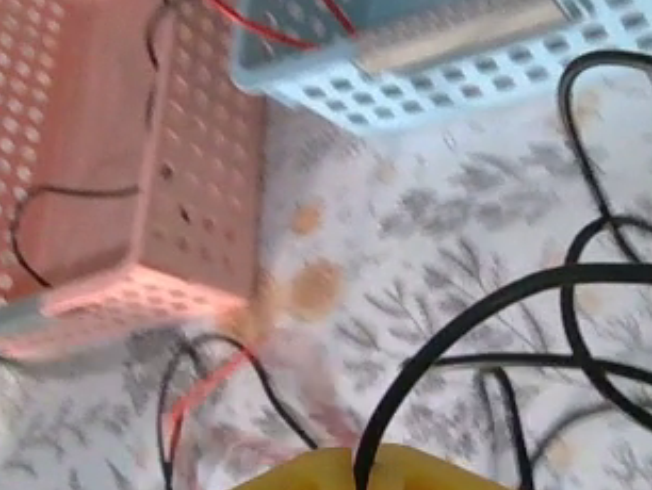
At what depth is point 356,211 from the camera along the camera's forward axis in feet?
1.280

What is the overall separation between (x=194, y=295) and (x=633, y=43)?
0.221 metres

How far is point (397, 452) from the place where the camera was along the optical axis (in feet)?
0.292

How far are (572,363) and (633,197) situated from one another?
0.066 m

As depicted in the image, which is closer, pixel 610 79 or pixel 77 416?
pixel 610 79

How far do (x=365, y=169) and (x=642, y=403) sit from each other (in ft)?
0.551

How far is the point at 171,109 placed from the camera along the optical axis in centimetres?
38.0

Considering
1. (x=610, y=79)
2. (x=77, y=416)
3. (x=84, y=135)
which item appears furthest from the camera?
(x=84, y=135)

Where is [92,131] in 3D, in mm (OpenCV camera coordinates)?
(-154, -76, 551)

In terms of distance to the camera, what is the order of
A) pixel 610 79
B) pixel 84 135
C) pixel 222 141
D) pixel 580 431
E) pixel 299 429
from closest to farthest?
pixel 580 431
pixel 610 79
pixel 299 429
pixel 222 141
pixel 84 135

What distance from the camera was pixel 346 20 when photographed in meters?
0.397

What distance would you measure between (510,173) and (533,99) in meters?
0.034

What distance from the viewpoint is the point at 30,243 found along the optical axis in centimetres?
54.1

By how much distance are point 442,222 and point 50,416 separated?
0.879 ft

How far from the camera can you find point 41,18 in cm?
58.3

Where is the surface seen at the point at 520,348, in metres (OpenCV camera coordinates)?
(0.074, 0.039, 0.319)

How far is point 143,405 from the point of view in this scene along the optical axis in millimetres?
442

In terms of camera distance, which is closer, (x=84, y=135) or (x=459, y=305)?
(x=459, y=305)

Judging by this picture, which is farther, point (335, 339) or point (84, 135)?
point (84, 135)

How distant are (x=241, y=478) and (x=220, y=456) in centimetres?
1.7

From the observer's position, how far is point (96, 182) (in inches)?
20.79

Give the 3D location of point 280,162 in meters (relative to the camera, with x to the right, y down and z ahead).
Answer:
(-0.024, -0.043, 0.433)

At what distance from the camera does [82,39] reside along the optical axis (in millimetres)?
594
